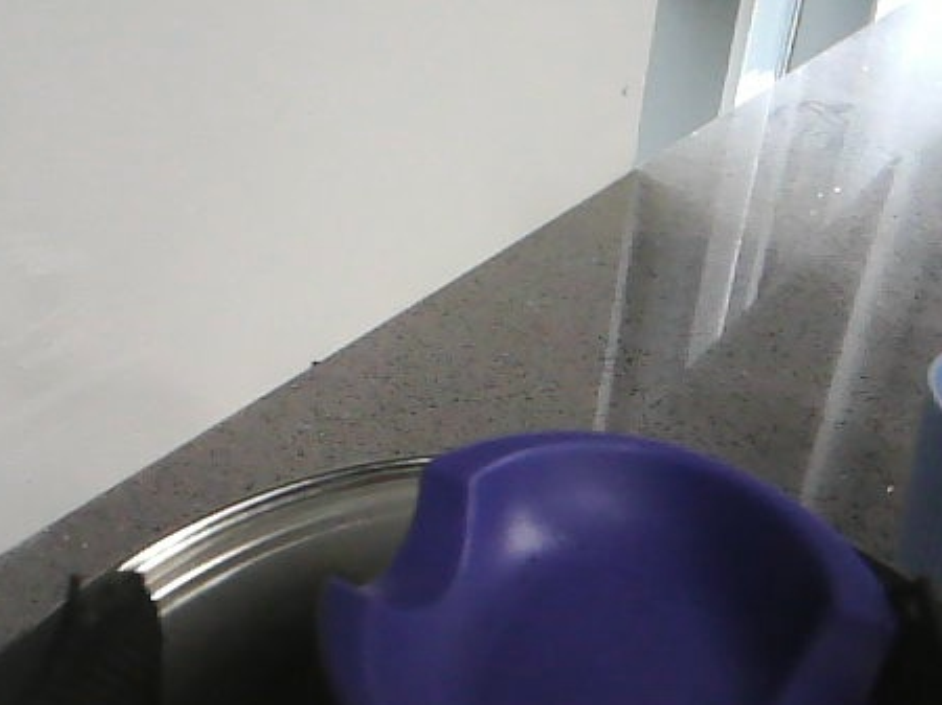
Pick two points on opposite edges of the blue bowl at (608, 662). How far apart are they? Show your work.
Real size ≈ 5.8 cm
Edge pixels: (321, 630), (868, 696)
Apparent size = sqrt((868 - 321)^2 + (696 - 630)^2) = 551 px
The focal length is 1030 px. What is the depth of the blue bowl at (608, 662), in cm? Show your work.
Depth = focal length * real size / apparent size = 1030 * 5.8 / 551 = 10.8 cm
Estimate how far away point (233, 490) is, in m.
0.426
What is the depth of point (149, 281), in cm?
40.4
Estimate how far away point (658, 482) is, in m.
0.131
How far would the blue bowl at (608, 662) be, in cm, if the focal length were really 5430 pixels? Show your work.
Depth = focal length * real size / apparent size = 5430 * 5.8 / 551 = 57.2 cm
